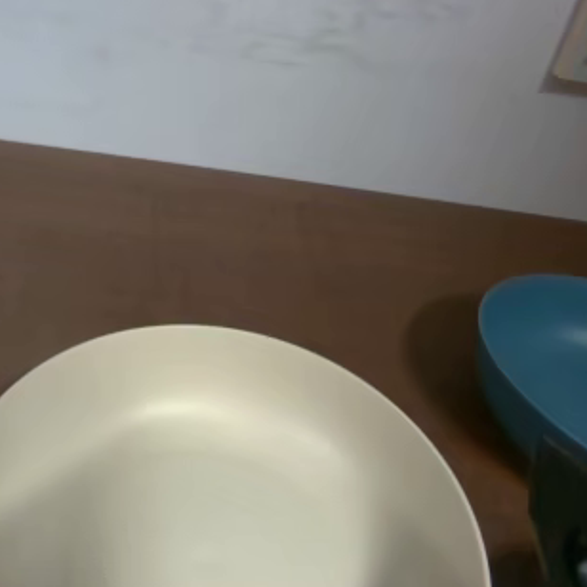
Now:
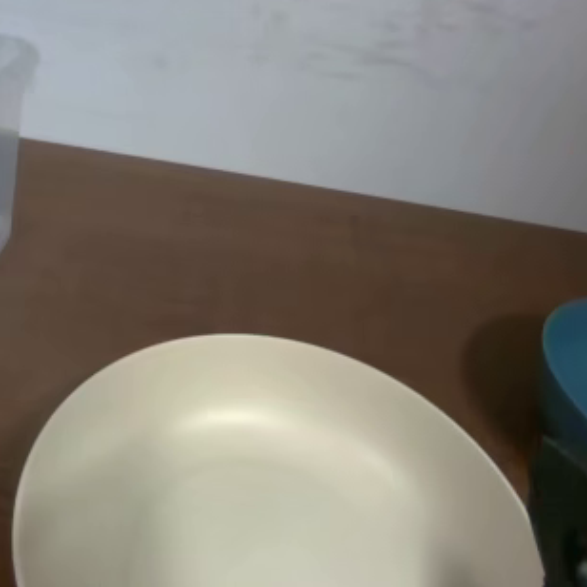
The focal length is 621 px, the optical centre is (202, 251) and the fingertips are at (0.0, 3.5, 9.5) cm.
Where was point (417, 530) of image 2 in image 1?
[361, 514]
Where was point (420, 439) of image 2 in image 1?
[362, 423]
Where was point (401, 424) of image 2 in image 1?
[343, 408]
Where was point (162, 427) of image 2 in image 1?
[101, 422]
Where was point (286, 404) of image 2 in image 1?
[229, 394]
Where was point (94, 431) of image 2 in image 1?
[31, 430]
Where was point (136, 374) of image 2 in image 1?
[73, 369]
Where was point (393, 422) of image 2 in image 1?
[336, 407]
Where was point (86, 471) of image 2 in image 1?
[22, 470]
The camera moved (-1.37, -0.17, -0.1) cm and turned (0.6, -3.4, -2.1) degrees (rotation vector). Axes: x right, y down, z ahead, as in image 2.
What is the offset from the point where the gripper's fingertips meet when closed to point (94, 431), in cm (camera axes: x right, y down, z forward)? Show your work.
Same point in image 1: (31, 430)
Lens distortion: small
With the camera's turn undone = (31, 430) rotated by (-0.6, 3.4, 2.1) degrees = (63, 429)
Parallax in x = 63 - 94 = -31 px
Pixels from centre = 63 - 202 = -139 px
Depth = (focal length · move right - pixels from centre · move ahead) / parallax = (621 · (-1.37) - (-139) · (-0.1)) / (-31) = (-850.77 - 13.9) / (-31) = -864.67 / (-31) = 27.9 cm
Right of the camera = (x - centre x) · depth / focal length = (94 - 202) · 27.9 / 621 = -4.9 cm
Down from the camera = (y - centre y) · depth / focal length = (431 - 251) · 27.9 / 621 = 8.1 cm
From the fingertips = (right, down, depth) - fingertips = (-4.9, 8.1, 27.9) - (0.0, 3.5, 9.5) = (-4.9, 4.6, 18.4) cm
Would closing now pinch that exact spot? no
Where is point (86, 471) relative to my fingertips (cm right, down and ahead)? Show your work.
Same point in image 1: (22, 470)
Lens distortion: small
With the camera's turn undone = (22, 470) rotated by (-0.6, 3.4, 2.1) degrees = (53, 468)
Parallax in x = 53 - 86 = -33 px
Pixels from centre = 53 - 202 = -149 px
Depth = (focal length · move right - pixels from centre · move ahead) / parallax = (621 · (-1.37) - (-149) · (-0.1)) / (-33) = (-850.77 - 14.9) / (-33) = -865.67 / (-33) = 26.2 cm
Right of the camera = (x - centre x) · depth / focal length = (86 - 202) · 26.2 / 621 = -4.9 cm
Down from the camera = (y - centre y) · depth / focal length = (471 - 251) · 26.2 / 621 = 9.3 cm
From the fingertips = (right, down, depth) - fingertips = (-4.9, 9.3, 26.2) - (0.0, 3.5, 9.5) = (-4.9, 5.8, 16.7) cm
Would closing now pinch that exact spot? no
